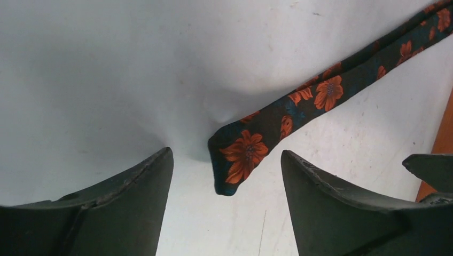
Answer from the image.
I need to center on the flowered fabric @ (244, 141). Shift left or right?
right
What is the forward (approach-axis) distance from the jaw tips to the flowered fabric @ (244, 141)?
~1 cm
